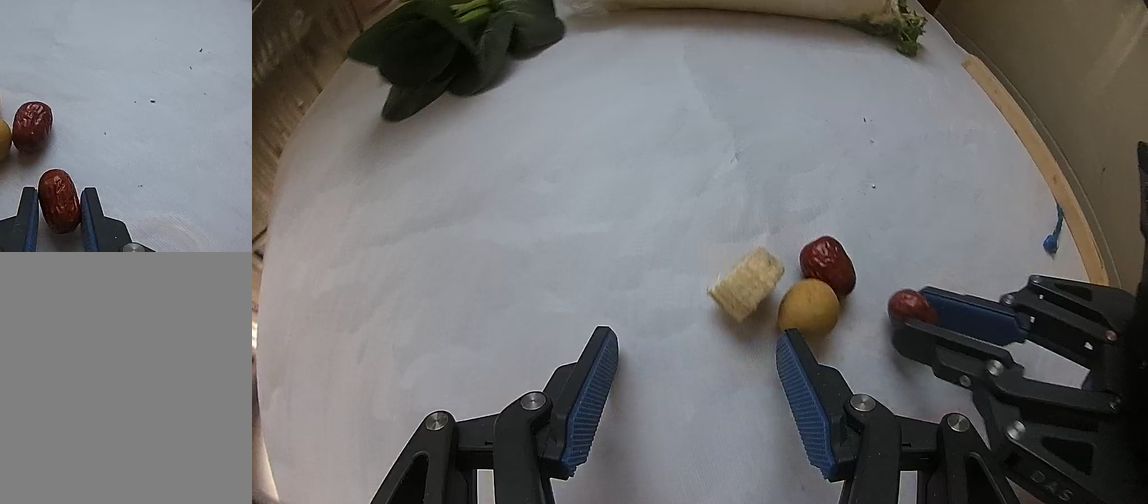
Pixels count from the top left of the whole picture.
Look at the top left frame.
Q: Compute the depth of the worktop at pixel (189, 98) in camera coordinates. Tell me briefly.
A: Along the camera's viewing axis, the worktop at pixel (189, 98) is 16.4 centimetres out.
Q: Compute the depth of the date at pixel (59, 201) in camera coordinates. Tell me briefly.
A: Along the camera's viewing axis, the date at pixel (59, 201) is 11.1 centimetres out.
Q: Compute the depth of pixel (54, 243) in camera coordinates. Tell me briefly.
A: Along the camera's viewing axis, pixel (54, 243) is 12.2 centimetres out.
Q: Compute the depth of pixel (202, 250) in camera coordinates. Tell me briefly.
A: Along the camera's viewing axis, pixel (202, 250) is 12.1 centimetres out.
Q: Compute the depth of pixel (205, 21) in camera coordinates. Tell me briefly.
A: Along the camera's viewing axis, pixel (205, 21) is 20.1 centimetres out.
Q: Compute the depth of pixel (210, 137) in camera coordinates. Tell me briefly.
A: Along the camera's viewing axis, pixel (210, 137) is 15.1 centimetres out.
